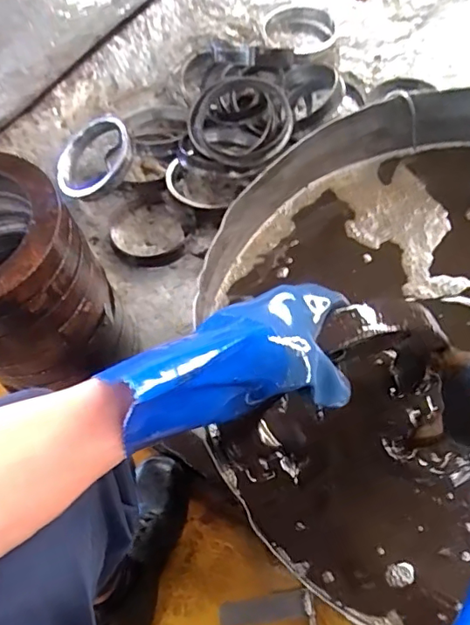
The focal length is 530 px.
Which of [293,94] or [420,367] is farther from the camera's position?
[293,94]

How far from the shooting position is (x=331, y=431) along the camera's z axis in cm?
51.7

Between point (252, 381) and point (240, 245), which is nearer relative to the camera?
point (252, 381)

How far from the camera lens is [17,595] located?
357 millimetres

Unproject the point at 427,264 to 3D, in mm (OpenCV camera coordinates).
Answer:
(218, -54, 592)

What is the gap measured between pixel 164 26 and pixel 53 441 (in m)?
1.220

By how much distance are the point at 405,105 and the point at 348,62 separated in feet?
2.114

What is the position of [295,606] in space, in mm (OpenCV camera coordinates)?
(86, 419, 714)

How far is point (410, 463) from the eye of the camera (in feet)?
1.609

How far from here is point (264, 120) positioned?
3.488 feet

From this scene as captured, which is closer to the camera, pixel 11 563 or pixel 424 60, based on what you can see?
pixel 11 563

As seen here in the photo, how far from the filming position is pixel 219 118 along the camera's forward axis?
1.118 meters

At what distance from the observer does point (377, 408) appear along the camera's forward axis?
0.517 metres

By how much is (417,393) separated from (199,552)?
17.74 inches

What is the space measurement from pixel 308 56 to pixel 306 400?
35.56 inches

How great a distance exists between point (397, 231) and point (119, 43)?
0.926m

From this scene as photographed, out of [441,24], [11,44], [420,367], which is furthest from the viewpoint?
[11,44]

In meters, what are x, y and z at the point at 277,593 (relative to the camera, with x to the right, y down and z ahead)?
(0.061, 0.404, 0.724)

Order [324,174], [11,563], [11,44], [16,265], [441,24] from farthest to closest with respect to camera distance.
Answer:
[11,44] > [441,24] > [324,174] > [16,265] > [11,563]

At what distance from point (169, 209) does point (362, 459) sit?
718 millimetres

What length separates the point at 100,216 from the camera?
1092mm

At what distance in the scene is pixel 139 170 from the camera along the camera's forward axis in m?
1.146

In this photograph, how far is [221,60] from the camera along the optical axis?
107.1cm
